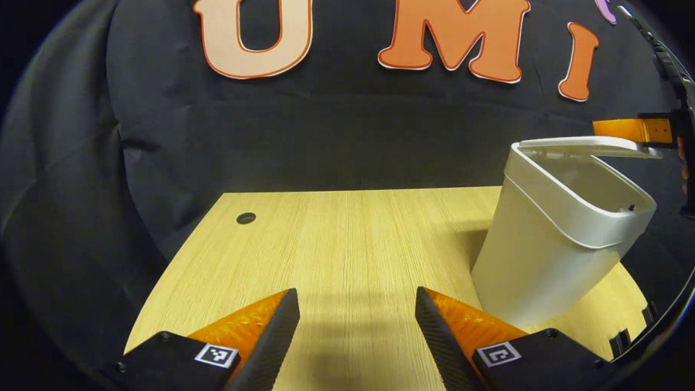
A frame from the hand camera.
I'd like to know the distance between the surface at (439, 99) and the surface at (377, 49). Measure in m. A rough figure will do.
It's about 0.19 metres.
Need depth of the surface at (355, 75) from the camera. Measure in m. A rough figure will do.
Looks like 0.47 metres.
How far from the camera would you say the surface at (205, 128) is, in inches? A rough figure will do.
About 21 inches.
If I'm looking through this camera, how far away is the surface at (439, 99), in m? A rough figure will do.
About 0.49 metres.
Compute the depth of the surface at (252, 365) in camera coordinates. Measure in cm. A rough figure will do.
About 6 centimetres.
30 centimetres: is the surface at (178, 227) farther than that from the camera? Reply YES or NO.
YES
